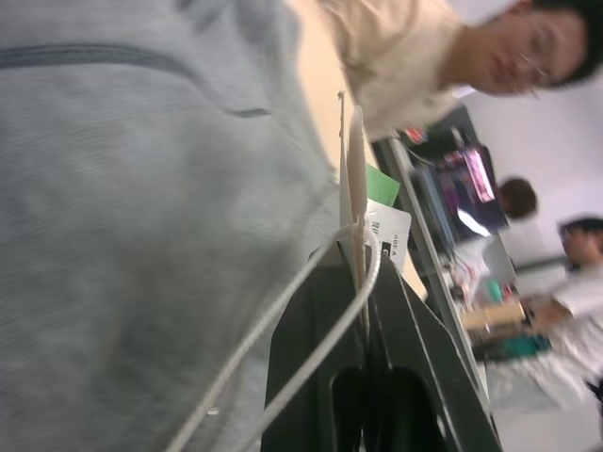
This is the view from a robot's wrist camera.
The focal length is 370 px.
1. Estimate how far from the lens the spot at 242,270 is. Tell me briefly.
Somewhere near 13.4cm.
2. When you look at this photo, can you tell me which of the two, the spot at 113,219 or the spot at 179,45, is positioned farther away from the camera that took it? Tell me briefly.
Looks like the spot at 179,45.
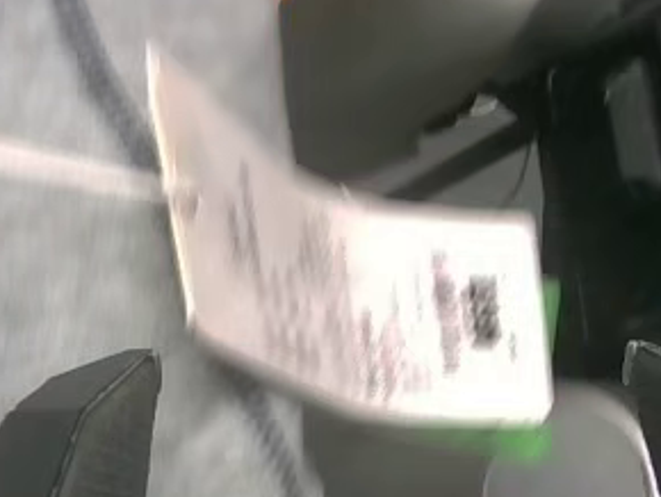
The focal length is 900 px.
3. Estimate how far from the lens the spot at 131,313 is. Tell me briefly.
Somewhere near 12.8cm.
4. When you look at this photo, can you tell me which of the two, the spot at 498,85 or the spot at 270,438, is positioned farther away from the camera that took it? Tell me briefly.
Looks like the spot at 498,85.
